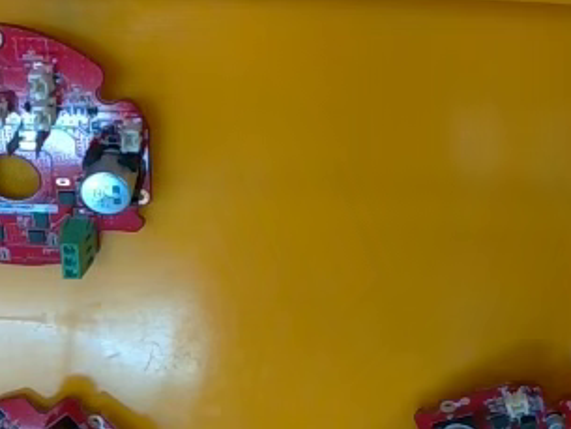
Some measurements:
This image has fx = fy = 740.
Need to know how long the green connector block located at (77, 244) is before moving on. A rough figure will do.

2 cm.

